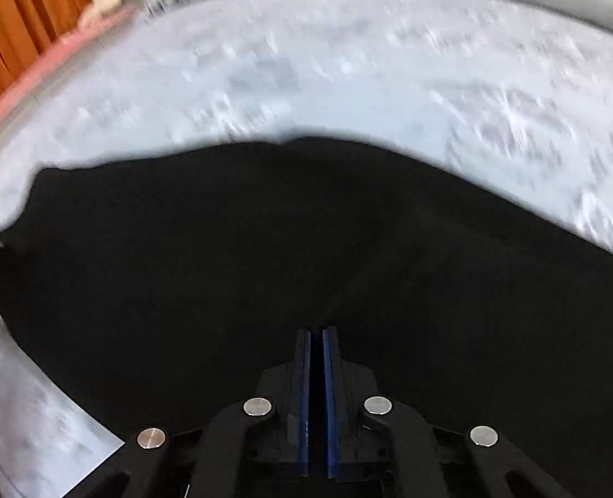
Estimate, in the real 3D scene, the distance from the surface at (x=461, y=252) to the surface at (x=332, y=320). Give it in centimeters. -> 7.6 cm
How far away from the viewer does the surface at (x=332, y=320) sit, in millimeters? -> About 157 mm from the camera.
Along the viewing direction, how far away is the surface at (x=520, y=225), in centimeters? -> Estimated at 17.2 cm.
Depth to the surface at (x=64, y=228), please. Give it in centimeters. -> Roughly 23.8 cm.
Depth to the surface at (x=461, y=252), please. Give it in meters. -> Depth: 0.166 m.
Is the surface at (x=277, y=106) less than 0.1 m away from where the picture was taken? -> No
